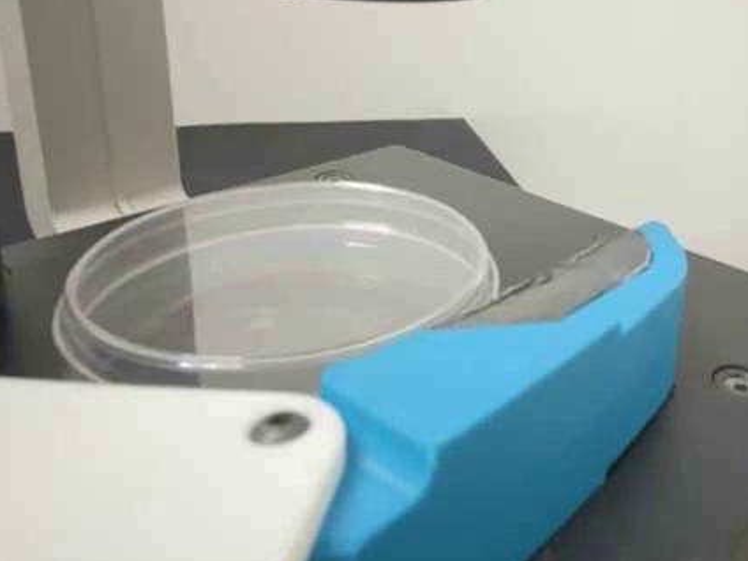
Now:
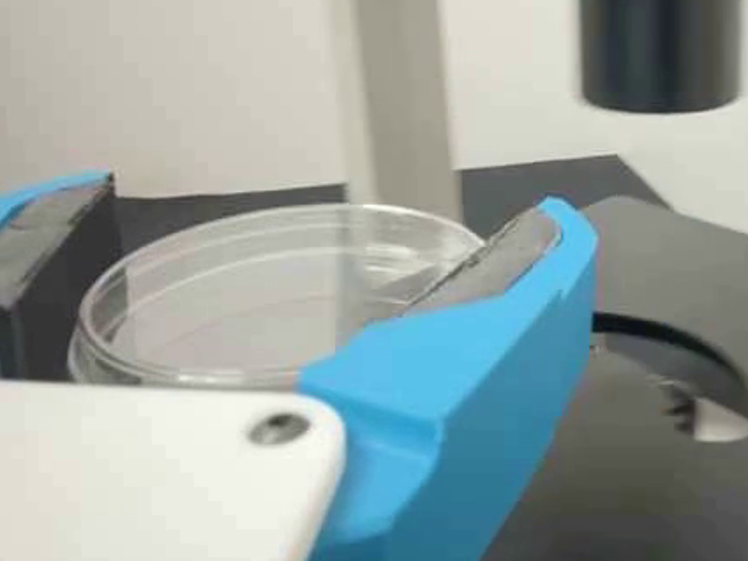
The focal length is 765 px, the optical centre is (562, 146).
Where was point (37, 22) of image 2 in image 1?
out of view
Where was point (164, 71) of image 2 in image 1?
out of view
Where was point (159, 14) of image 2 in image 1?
out of view
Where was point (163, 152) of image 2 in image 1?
out of view
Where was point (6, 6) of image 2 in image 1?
out of view
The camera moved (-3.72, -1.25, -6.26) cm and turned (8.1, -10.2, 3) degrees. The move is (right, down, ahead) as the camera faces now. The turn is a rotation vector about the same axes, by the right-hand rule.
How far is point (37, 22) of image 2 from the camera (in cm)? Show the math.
In image 1: out of view, so can't triangulate
Estimated depth ≈ 91.7 cm
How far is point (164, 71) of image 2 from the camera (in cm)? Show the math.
In image 1: out of view, so can't triangulate
Estimated depth ≈ 95.0 cm
